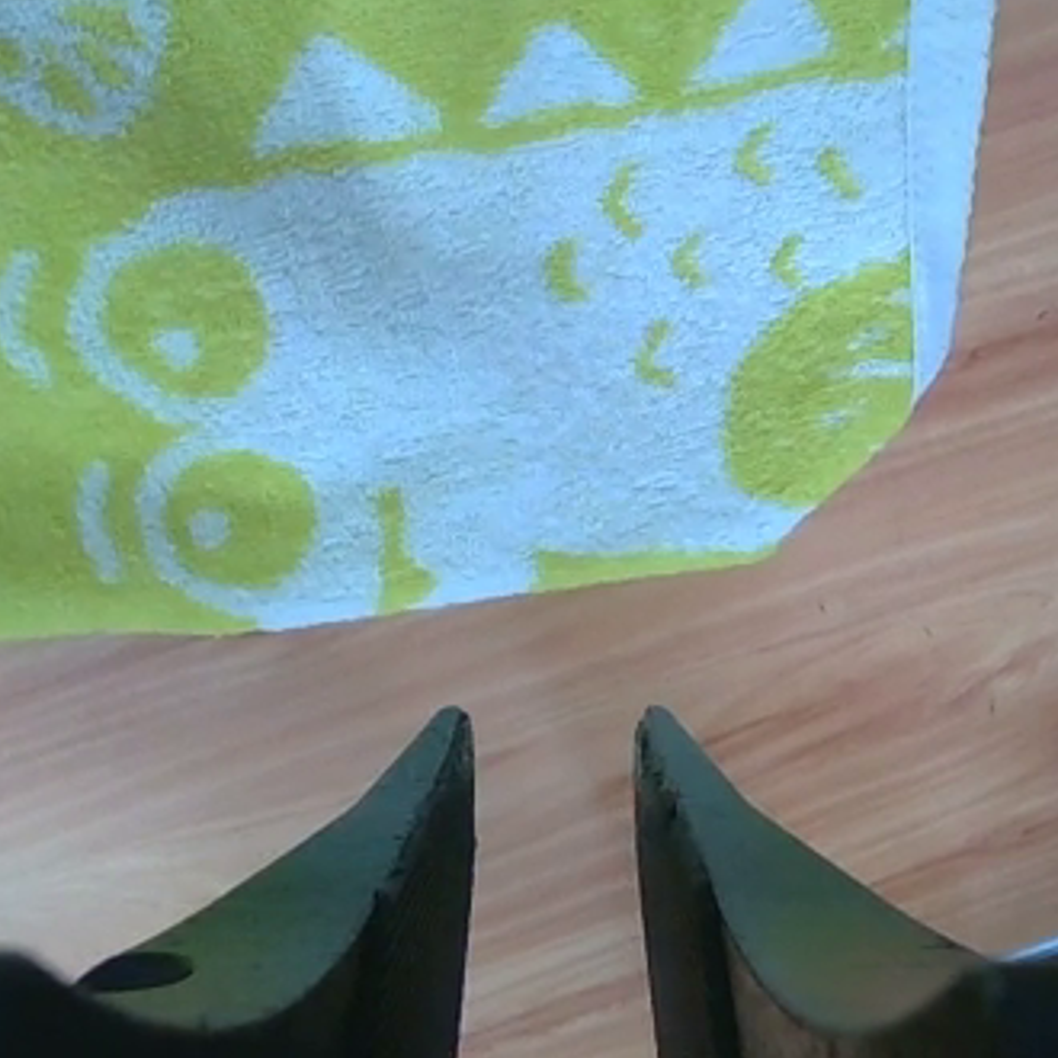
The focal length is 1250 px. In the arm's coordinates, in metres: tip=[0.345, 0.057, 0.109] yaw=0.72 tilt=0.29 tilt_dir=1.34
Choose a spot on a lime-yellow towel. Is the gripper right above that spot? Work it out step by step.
Lime-yellow towel: at (123, 216)
Going straight down, the gripper lands at: (447, 405)
Offset right in the image ≈ -0.045 m
Offset up in the image ≈ 0.034 m
Image right, in the arm's axes = (cos(yaw), sin(yaw)) = (cos(0.72), sin(0.72)) = (0.752, 0.659)
Image up, in the arm's axes = (-sin(yaw), cos(yaw)) = (-0.659, 0.752)
Move = offset right × image right + offset up × image up = -0.045 × (0.752, 0.659) + 0.034 × (-0.659, 0.752) = (-0.056, -0.004) m
New position = tip + move = (0.345, 0.057) + (-0.056, -0.004) = (0.289, 0.053) m
Length of the move = √((-0.056)² + (-0.004)²) = 0.056 m
Lined up (within 0.02 m)? 0.056 ≥ 0.02, so no
